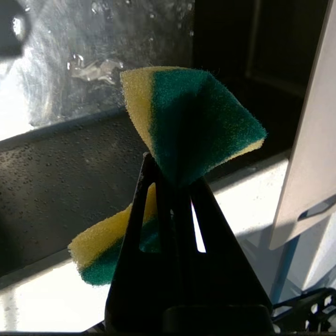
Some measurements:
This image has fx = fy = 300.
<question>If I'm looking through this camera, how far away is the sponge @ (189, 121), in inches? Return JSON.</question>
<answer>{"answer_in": 4.2}</answer>
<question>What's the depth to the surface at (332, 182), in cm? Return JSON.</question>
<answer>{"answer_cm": 45.0}</answer>
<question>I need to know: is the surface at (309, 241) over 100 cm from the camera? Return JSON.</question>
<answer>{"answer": false}</answer>
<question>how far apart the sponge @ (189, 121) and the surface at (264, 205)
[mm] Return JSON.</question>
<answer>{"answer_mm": 295}</answer>
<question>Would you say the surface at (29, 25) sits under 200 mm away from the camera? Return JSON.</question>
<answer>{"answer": false}</answer>
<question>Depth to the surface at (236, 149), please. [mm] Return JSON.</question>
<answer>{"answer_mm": 104}</answer>
